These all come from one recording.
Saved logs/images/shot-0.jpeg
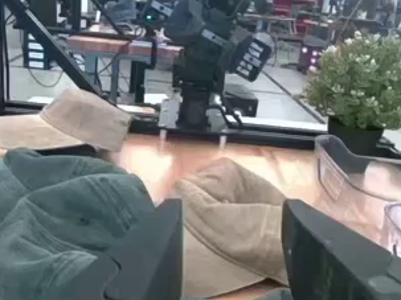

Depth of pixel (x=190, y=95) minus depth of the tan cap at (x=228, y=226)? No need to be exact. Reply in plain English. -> Roughly 0.36 metres farther from the camera.
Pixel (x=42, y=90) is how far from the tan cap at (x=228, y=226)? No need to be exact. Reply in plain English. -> roughly 0.55 metres
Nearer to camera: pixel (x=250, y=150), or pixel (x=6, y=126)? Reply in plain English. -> pixel (x=6, y=126)
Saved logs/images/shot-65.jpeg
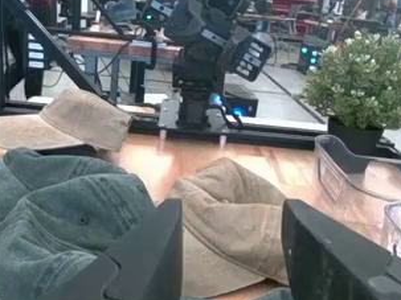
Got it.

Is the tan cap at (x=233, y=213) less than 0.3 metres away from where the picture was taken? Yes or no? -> No
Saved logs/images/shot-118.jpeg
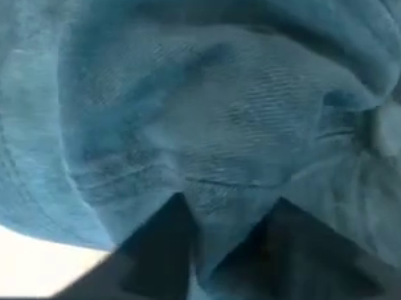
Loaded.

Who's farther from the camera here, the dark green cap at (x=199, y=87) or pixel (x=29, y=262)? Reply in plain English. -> That's pixel (x=29, y=262).
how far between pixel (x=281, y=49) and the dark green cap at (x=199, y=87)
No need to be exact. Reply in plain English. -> About 0.02 metres.
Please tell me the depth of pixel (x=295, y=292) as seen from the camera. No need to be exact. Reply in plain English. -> Maybe 0.09 metres.
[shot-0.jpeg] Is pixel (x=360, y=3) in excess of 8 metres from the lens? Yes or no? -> No
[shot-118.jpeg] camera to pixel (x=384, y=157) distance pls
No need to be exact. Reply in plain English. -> 0.12 metres from the camera.
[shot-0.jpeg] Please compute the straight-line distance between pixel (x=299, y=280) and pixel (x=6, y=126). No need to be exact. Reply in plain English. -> Just about 0.53 metres.
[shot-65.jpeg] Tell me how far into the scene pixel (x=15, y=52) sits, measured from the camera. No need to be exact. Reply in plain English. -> I'd estimate 0.75 metres.
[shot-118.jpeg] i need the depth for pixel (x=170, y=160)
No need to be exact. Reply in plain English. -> Approximately 0.09 metres.
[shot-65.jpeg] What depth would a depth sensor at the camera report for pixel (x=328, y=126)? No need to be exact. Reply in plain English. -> Estimated at 0.71 metres.
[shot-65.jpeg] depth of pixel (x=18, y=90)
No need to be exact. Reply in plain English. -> That's 0.78 metres.
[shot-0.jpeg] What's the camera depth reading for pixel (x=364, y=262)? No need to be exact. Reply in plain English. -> 0.07 metres.
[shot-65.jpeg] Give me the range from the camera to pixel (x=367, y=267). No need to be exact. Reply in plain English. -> Approximately 0.07 metres.
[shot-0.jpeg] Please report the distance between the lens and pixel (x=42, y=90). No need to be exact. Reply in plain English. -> Estimated at 0.80 metres.
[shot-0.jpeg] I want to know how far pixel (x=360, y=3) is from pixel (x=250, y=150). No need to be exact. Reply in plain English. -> About 3.61 metres, straight-line.
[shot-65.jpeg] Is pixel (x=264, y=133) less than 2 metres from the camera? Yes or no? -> Yes
